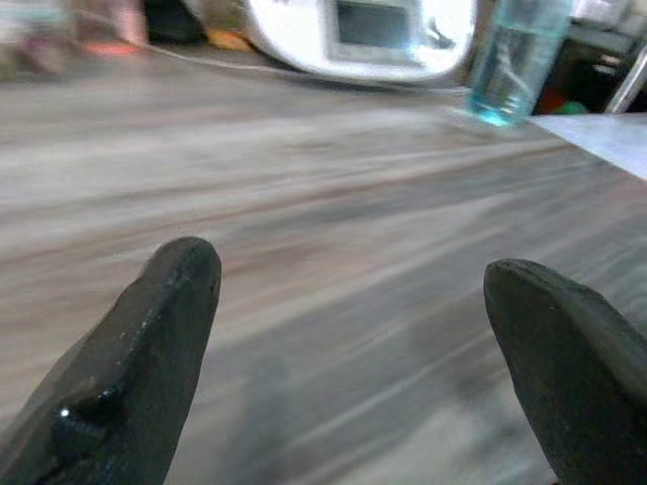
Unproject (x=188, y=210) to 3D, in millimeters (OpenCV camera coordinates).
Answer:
(-71, -16, 214)

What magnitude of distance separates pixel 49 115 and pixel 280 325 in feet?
0.786

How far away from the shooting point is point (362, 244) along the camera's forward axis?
8.35 inches

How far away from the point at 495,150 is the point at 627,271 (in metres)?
0.161

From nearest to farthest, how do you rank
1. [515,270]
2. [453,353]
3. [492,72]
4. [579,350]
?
[579,350], [515,270], [453,353], [492,72]

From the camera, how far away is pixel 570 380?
2.75 inches

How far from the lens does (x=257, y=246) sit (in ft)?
0.651

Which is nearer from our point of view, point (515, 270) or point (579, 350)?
point (579, 350)

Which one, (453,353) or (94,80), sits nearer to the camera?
(453,353)

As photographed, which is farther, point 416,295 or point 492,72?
point 492,72

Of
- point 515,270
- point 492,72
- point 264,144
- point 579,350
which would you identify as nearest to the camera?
point 579,350

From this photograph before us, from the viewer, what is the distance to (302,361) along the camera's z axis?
0.491ft

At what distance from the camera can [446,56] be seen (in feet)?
1.526

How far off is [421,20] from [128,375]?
49.4 centimetres

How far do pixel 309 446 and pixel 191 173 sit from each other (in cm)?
17.5

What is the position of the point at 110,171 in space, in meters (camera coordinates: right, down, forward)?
(-0.123, -0.040, 0.235)

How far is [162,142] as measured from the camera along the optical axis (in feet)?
0.891

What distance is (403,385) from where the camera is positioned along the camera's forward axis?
0.148 meters

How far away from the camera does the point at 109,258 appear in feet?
0.582

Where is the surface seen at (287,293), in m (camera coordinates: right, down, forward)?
(-0.016, 0.022, 0.176)

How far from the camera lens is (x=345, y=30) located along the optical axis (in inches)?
16.77

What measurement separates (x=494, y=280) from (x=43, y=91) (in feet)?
1.152

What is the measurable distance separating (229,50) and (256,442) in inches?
18.25
